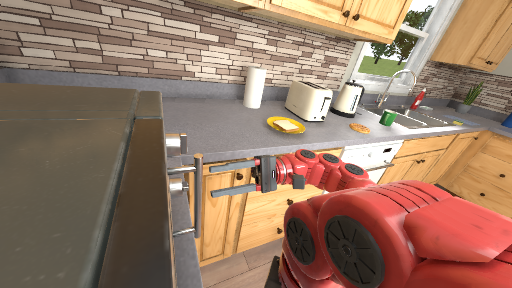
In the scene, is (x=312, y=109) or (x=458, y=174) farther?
(x=458, y=174)

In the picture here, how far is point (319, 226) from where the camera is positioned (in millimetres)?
139

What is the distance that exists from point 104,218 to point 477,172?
3141mm

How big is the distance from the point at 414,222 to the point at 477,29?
8.632 feet

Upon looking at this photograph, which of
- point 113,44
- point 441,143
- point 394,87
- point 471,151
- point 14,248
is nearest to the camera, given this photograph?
point 14,248

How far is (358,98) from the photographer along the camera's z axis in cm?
126.5

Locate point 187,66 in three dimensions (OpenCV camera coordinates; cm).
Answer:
(-38.5, -43.6, 103.3)

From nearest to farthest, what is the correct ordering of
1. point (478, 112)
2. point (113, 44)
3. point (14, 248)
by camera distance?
point (14, 248), point (113, 44), point (478, 112)

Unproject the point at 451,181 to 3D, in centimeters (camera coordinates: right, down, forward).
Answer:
(233.9, 44.9, 219.9)

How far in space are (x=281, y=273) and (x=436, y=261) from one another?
0.535ft

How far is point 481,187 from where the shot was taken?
1979mm

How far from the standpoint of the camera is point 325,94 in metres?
1.01

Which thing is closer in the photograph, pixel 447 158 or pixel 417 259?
pixel 417 259

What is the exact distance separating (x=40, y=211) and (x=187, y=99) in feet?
3.50

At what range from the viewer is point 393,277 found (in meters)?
0.09

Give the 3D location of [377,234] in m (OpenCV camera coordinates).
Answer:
(0.065, 0.048, 0.098)

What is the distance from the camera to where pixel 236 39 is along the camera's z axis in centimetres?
106.7

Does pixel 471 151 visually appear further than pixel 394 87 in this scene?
Yes

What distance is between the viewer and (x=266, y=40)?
3.736 ft

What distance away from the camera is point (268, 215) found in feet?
3.47

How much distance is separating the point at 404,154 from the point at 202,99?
1.55 m

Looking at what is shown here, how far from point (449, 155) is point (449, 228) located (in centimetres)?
264.2

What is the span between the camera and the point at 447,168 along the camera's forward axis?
83.68 inches
